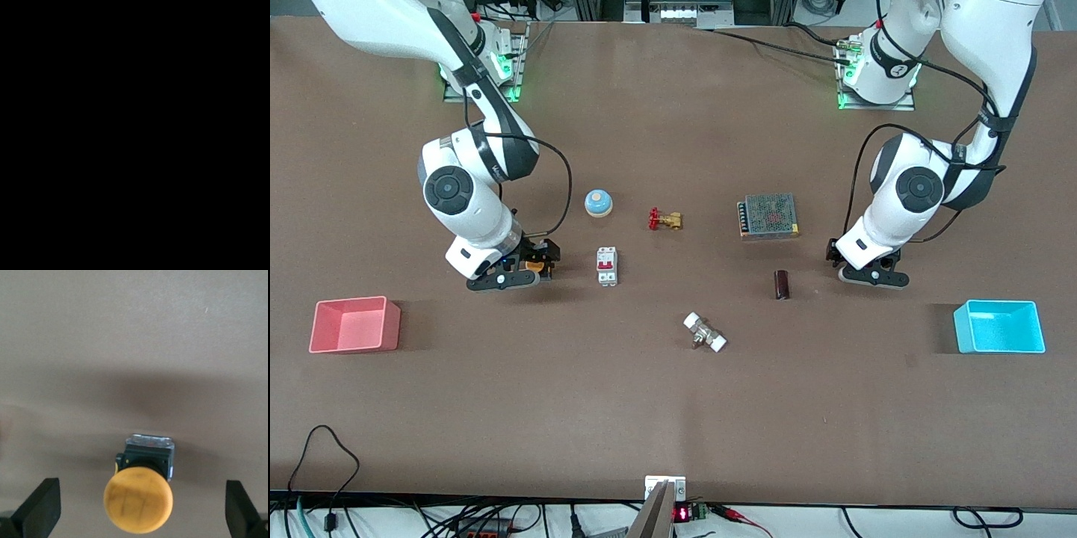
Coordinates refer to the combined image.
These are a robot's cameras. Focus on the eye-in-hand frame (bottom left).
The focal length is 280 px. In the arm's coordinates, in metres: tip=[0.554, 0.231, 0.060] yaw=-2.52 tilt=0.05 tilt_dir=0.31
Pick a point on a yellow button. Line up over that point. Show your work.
Yellow button: at (138, 499)
Where the gripper would land: (145, 487)
Offset right in the image ≈ -0.003 m
Offset up in the image ≈ -0.003 m
Image right, in the arm's axes = (cos(yaw), sin(yaw)) = (cos(-2.52), sin(-2.52)) = (-0.813, -0.582)
Image up, in the arm's axes = (-sin(yaw), cos(yaw)) = (0.582, -0.813)
Move = offset right × image right + offset up × image up = -0.003 × (-0.813, -0.582) + (-0.003) × (0.582, -0.813) = (0.001, 0.004) m
Target = tip + move = (0.554, 0.231) + (0.001, 0.004) = (0.555, 0.235) m
Distance to move = √(0.001² + 0.004²) = 0.004 m
Lined up before moving (within 0.02 m)? 0.004 < 0.02, so yes
